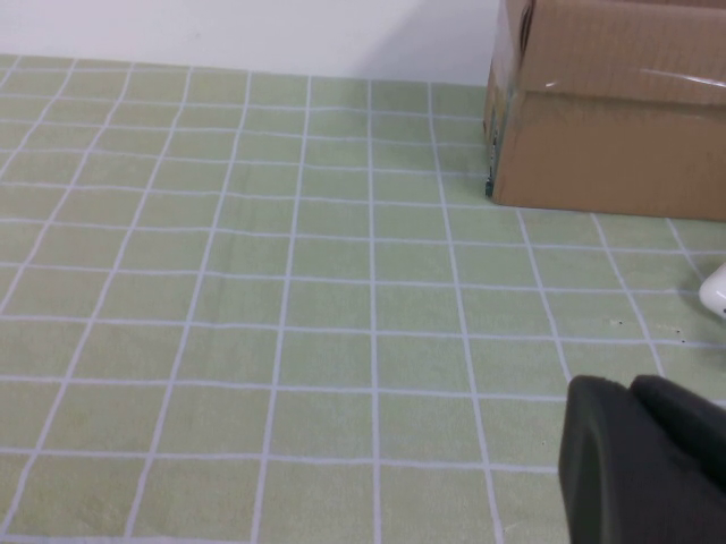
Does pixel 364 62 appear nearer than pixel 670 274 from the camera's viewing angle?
No

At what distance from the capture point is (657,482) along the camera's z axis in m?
0.075

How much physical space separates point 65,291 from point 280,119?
0.229m

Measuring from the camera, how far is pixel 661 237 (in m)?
0.444

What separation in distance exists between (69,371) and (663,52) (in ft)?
1.161

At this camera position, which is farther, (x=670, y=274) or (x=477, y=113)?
(x=477, y=113)

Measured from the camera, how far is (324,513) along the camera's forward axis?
0.291 metres

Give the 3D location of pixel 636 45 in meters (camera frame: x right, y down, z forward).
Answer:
(0.151, -0.132, 0.377)

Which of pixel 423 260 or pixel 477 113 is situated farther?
pixel 477 113

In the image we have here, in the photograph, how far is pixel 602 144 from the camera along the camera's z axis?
423 mm

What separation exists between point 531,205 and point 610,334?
4.69 inches

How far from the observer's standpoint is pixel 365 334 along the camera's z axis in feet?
1.213

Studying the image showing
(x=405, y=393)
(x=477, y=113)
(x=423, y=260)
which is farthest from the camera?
(x=477, y=113)

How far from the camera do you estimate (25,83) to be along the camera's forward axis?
56.6cm

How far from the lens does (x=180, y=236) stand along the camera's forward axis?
1.401ft

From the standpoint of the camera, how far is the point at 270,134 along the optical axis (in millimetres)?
524

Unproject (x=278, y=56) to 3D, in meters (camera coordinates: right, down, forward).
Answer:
(-0.068, -0.195, 0.582)

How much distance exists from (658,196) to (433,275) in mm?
162

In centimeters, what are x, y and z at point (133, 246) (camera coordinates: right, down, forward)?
(-13.6, -2.5, 41.7)

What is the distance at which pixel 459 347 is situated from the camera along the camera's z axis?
365 millimetres

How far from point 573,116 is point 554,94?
1.9 cm

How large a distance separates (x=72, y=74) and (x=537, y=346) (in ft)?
1.474

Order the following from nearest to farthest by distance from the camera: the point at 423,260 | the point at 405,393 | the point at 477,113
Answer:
the point at 405,393 < the point at 423,260 < the point at 477,113
